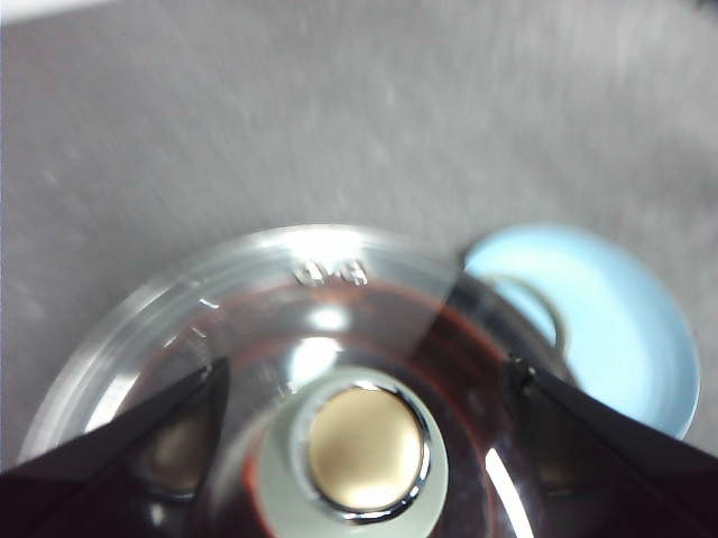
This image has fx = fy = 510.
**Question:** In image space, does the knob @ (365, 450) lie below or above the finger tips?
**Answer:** below

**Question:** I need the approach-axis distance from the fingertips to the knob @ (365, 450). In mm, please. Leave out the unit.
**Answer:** 14

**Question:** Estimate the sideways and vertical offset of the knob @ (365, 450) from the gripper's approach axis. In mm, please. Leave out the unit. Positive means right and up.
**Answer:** (-1, -37)

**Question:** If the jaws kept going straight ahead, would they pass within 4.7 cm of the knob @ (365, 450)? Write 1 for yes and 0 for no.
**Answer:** 1

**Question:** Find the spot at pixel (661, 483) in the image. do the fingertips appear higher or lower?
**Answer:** higher

